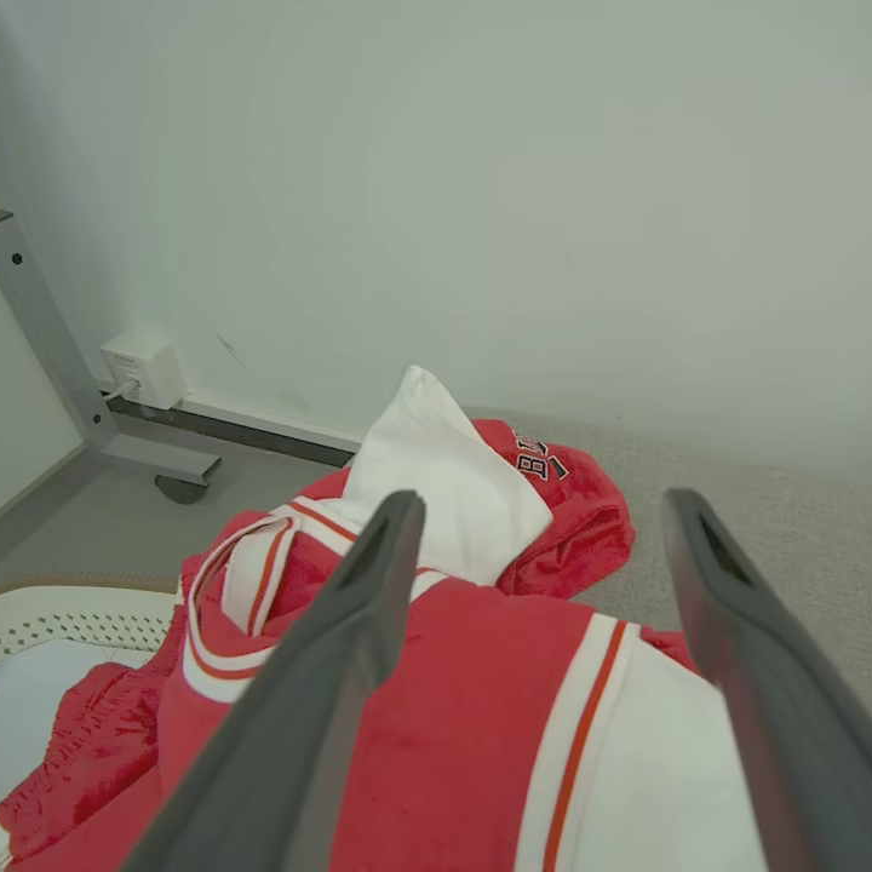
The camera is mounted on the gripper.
Test: the white wall box at (143, 371) width greater than 2 inches? Reply YES or NO. Answer: YES.
Which one's nearer, the white wall box at (143, 371) or the garment at (478, 688)? Answer: Of the garment at (478, 688) and the white wall box at (143, 371), the one nearer the lens is the garment.
Please report the distance between the lens and the grey metal post at (35, 327). Report lengths in inches. Answer: The scene depth at the grey metal post at (35, 327) is 26.2 inches.
